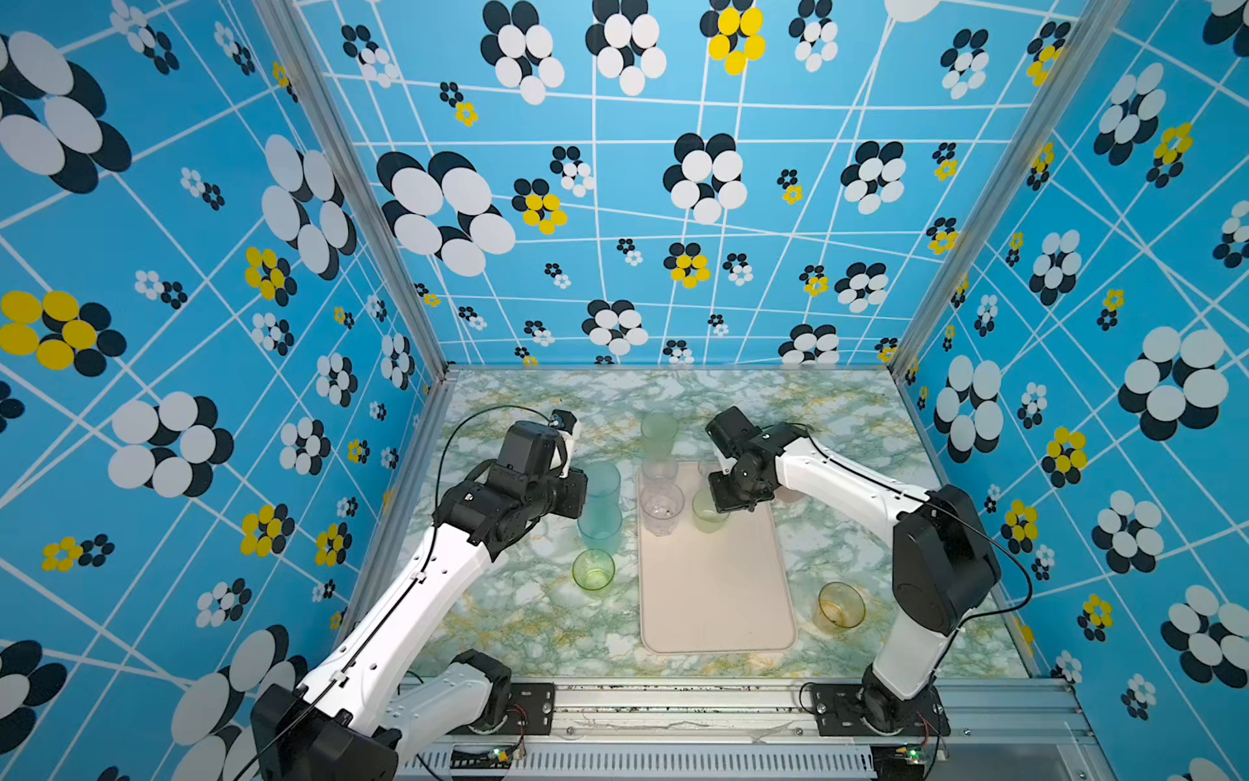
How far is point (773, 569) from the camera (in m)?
0.913
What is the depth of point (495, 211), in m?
0.957
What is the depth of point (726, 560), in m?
0.912
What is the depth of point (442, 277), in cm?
107.0
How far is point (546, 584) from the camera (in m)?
0.882
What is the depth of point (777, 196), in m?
0.934
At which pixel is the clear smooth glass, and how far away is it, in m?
(661, 502), 0.957 m
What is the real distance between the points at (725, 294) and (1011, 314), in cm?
54.7
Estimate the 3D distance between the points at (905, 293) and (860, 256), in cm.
16.8
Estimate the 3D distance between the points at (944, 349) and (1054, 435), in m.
0.331
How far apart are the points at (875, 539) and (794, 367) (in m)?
0.499
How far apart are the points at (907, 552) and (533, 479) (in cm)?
41.8
